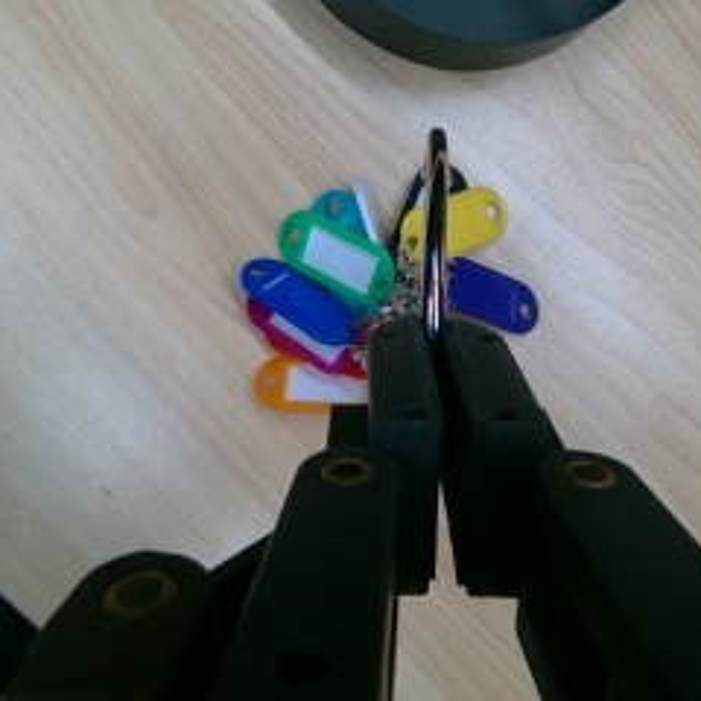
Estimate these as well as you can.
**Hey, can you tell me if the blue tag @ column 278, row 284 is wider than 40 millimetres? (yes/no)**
No

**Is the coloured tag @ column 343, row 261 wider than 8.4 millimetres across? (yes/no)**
Yes

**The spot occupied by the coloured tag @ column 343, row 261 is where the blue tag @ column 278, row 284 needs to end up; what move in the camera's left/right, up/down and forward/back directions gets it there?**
Right by 22 millimetres, up by 8 millimetres, forward by 0 millimetres

